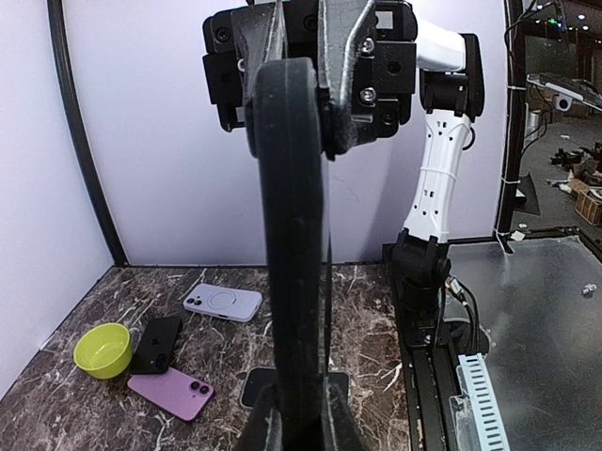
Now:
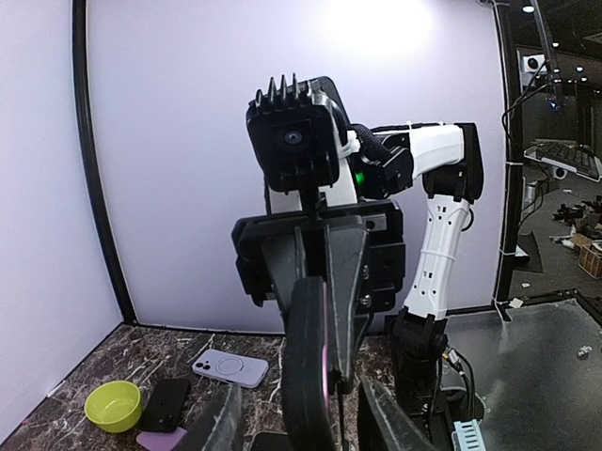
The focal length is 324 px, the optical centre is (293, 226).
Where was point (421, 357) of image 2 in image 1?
[423, 284]
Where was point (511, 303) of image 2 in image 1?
[512, 236]
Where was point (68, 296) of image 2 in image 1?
[55, 242]
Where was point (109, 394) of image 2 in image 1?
[99, 338]
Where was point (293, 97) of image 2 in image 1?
moved
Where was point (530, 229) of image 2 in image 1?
[528, 171]
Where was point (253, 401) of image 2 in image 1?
[247, 336]
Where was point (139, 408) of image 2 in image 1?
[129, 350]
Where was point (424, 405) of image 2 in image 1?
[427, 336]
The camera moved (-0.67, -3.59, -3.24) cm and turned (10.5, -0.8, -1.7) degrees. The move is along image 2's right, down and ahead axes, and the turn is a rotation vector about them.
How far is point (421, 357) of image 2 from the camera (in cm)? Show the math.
Match in image 1: (423, 284)
Lens distortion: too large to triangulate
Depth ≈ 45.5 cm
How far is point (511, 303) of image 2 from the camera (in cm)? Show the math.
Match in image 1: (512, 236)
Lens distortion: too large to triangulate
Depth ≈ 67.0 cm
